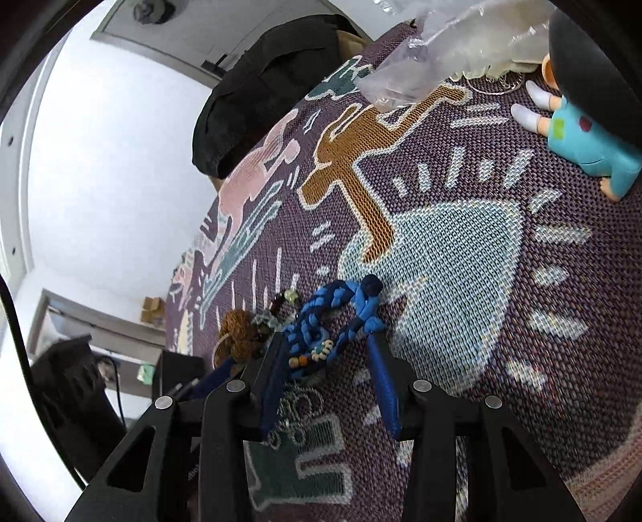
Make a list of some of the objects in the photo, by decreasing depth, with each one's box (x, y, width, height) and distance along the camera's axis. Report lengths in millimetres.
silver metal chain: [263, 382, 60, 69]; 149 mm
blue braided rope bracelet: [283, 274, 103, 105]; 142 mm

